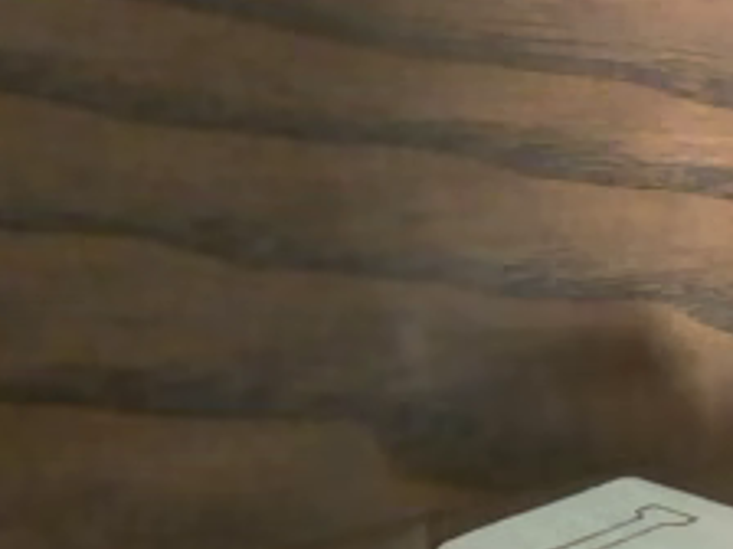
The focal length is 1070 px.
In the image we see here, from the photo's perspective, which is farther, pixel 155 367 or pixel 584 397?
pixel 584 397

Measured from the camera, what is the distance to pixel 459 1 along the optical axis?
0.113m

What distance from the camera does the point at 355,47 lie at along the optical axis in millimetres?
108

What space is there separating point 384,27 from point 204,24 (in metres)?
0.018

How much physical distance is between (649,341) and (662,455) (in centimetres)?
1.5

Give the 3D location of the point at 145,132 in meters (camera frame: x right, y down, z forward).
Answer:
(-0.019, -0.012, 0.100)

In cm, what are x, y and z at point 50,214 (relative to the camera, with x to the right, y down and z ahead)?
(-2.7, -0.5, 9.6)

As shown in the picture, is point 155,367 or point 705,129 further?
point 705,129

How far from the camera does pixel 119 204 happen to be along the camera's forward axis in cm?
9.9

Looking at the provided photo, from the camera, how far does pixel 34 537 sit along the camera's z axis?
96 millimetres

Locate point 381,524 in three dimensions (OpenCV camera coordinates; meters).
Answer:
(0.002, 0.026, 0.111)

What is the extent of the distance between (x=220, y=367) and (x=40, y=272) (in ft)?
0.059

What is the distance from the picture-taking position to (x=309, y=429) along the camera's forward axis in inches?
4.22

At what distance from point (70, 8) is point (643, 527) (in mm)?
72

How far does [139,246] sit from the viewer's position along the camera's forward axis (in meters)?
0.099

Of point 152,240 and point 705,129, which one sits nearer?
point 152,240

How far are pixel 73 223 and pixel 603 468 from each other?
66mm

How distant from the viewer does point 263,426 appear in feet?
0.345

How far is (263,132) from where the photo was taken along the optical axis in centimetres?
10.4

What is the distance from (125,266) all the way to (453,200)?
3.4 centimetres

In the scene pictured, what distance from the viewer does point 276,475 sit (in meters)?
0.106
